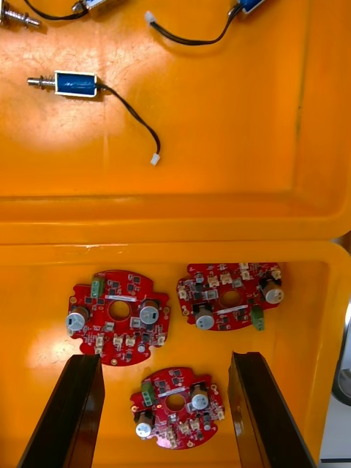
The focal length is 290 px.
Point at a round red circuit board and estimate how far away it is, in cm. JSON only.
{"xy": [128, 340], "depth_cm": 25.9}
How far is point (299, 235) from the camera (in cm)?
18.2
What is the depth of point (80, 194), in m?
0.239
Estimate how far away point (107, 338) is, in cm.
26.0
